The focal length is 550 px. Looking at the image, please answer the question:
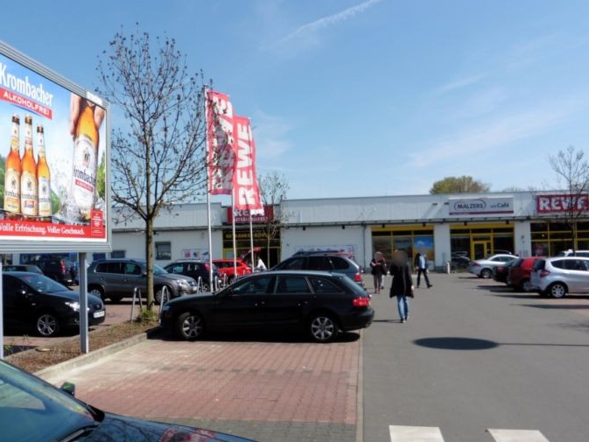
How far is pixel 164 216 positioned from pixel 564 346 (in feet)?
127

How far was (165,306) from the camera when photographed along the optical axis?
12078 mm

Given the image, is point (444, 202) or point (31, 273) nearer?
point (31, 273)

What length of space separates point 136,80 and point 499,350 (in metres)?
10.1

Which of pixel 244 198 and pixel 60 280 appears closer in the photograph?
pixel 244 198

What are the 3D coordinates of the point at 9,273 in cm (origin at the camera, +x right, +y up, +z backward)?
(-675, -124, -1289)

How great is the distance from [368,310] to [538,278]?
1211 cm

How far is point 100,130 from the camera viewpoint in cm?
1047

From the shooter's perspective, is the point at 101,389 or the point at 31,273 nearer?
the point at 101,389

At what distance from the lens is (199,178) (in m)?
14.5

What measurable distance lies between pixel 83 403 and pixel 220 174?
12.6 metres

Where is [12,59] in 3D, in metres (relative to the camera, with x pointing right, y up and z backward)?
(-3.89, 2.22, -7.56)

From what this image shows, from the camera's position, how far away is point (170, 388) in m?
7.45

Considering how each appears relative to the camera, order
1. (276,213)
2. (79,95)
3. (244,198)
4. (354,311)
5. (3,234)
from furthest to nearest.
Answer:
(276,213), (244,198), (354,311), (79,95), (3,234)

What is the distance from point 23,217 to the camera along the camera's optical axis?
25.2 ft

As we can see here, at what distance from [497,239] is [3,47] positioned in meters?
42.0

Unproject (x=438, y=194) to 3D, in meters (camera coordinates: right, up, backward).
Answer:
(11.51, 2.09, -44.35)

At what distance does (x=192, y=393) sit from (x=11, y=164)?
4.00 m

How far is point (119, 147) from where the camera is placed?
45.0 ft

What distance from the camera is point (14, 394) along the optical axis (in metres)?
3.08

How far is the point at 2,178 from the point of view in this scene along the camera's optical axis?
730 cm

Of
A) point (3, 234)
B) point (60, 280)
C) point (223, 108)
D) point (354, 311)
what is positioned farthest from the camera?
point (60, 280)

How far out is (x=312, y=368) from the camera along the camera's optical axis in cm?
878
